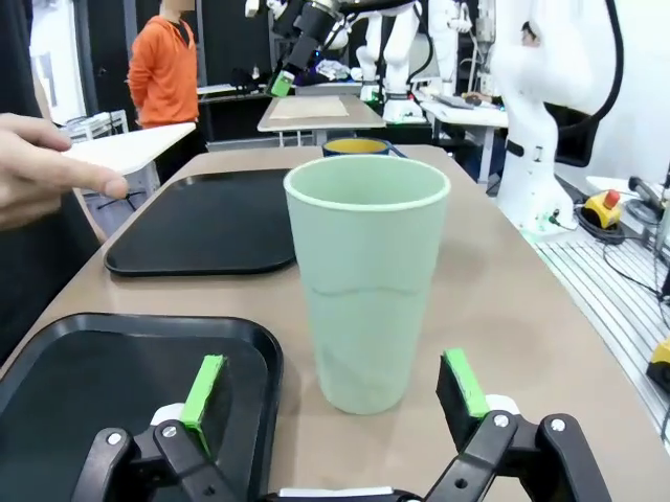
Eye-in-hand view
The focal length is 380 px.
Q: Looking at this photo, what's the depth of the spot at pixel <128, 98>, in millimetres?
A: 3774 mm
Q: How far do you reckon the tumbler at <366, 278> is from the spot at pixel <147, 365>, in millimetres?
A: 217 mm
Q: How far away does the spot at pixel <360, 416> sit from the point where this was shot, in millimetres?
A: 248 mm
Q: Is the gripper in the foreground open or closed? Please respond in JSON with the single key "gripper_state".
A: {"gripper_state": "open"}
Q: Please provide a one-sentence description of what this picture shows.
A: A gripper with green-tipped fingers is positioned around a pale green cup on a tan table with black trays, while a person's hand is visible at the left and robot arms stand in the background.
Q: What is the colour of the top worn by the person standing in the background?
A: Bright orange
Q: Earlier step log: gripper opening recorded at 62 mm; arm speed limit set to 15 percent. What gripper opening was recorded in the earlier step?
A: 62 mm
